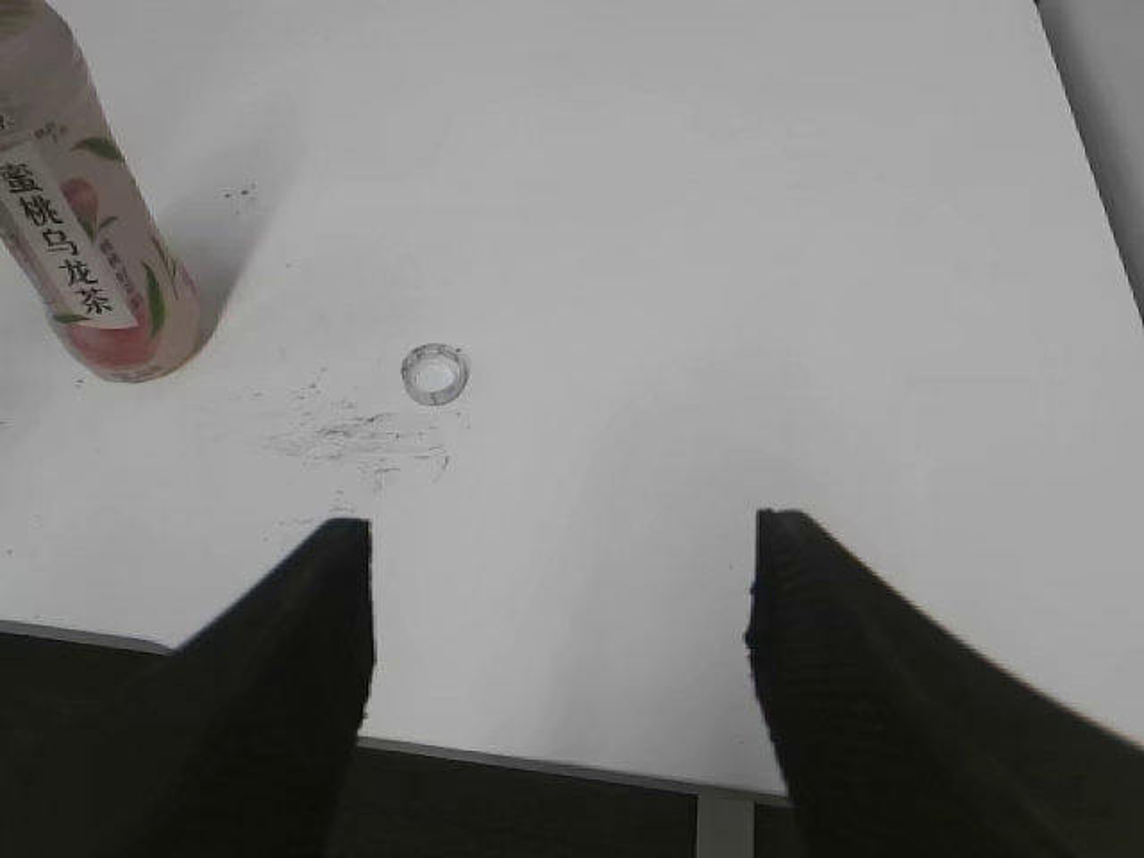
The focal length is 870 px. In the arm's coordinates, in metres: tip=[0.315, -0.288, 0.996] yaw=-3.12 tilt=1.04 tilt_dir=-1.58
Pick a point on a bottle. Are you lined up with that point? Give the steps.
Bottle: pixel (92, 235)
Spot straight below the gripper: (527, 848)
Error right in the picture: about -0.183 m
Error up in the picture: about 0.218 m
Picture right, in the arm's axes = (cos(yaw), sin(yaw)) = (cos(-3.12), sin(-3.12)) = (-1.000, -0.022)
Picture up, in the arm's axes = (-sin(yaw), cos(yaw)) = (0.022, -1.000)
Move = error right * picture right + error up * picture up = -0.183 * (-1.000, -0.022) + 0.218 * (0.022, -1.000) = (0.188, -0.214) m
New position = tip + move = (0.315, -0.288) + (0.188, -0.214) = (0.503, -0.502) m
Distance to move = sqrt(0.188^2 + (-0.214)^2) = 0.285 m
Lined up (within 0.02 m)? 0.285 >= 0.02, so no
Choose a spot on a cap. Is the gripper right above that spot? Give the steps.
Cap: pixel (437, 370)
Spot straight below the gripper: (527, 848)
Error right in the picture: about -0.048 m
Error up in the picture: about 0.214 m
Picture right, in the arm's axes = (cos(yaw), sin(yaw)) = (cos(-3.12), sin(-3.12)) = (-1.000, -0.022)
Picture up, in the arm's axes = (-sin(yaw), cos(yaw)) = (0.022, -1.000)
Move = error right * picture right + error up * picture up = -0.048 * (-1.000, -0.022) + 0.214 * (0.022, -1.000) = (0.053, -0.213) m
New position = tip + move = (0.315, -0.288) + (0.053, -0.213) = (0.368, -0.501) m
Distance to move = sqrt(0.053^2 + (-0.213)^2) = 0.219 m
Lined up (within 0.02 m)? 0.219 >= 0.02, so no
